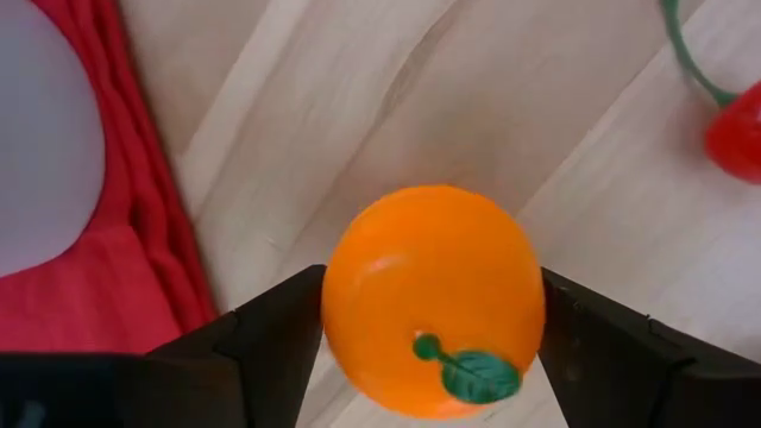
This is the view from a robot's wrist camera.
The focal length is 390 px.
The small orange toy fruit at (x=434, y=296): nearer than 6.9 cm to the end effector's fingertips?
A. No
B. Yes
B

